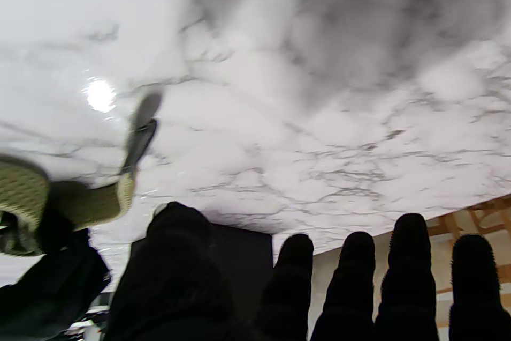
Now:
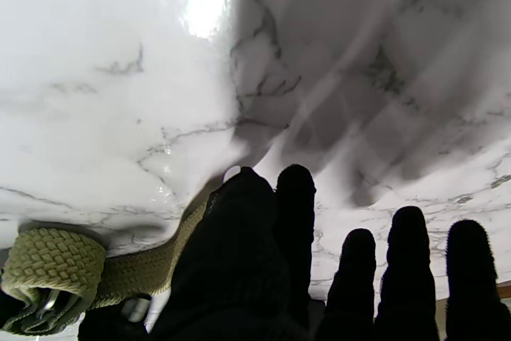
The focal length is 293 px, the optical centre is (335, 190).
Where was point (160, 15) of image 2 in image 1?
[129, 6]
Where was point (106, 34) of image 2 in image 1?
[89, 15]
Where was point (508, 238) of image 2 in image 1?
[413, 181]
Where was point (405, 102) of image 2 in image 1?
[309, 73]
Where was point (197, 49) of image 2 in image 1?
[156, 29]
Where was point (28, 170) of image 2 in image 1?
[14, 107]
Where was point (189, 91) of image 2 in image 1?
[149, 55]
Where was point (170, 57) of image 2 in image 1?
[136, 32]
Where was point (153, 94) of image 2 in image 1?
[122, 56]
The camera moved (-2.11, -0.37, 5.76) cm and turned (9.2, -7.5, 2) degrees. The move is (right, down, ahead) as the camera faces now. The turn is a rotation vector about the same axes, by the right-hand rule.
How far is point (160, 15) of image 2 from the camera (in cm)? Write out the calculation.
Same point in image 1: (129, 6)
Lens distortion: small
With the camera's turn undone = (129, 6) rotated by (-9.2, 7.5, -2) degrees = (190, 82)
Parallax in y = 82 − 15 = 67 px
Pixels from centre = 82 − 190 = -108 px
Depth = (focal length × move down − pixels from centre × move ahead) / parallax = (293 × (-0.37) − (-108) × 5.76) / 67 = (-108.41 − (-622.08)) / 67 = 513.67 / 67 = 7.7 cm
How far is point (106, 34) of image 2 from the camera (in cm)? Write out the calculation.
Same point in image 1: (89, 15)
Lens distortion: small
With the camera's turn undone = (89, 15) rotated by (-9.2, 7.5, -2) degrees = (158, 92)
Parallax in y = 92 − 34 = 58 px
Pixels from centre = 92 − 190 = -98 px
Depth = (focal length × move down − pixels from centre × move ahead) / parallax = (293 × (-0.37) − (-98) × 5.76) / 58 = (-108.41 − (-564.48)) / 58 = 456.07 / 58 = 7.9 cm
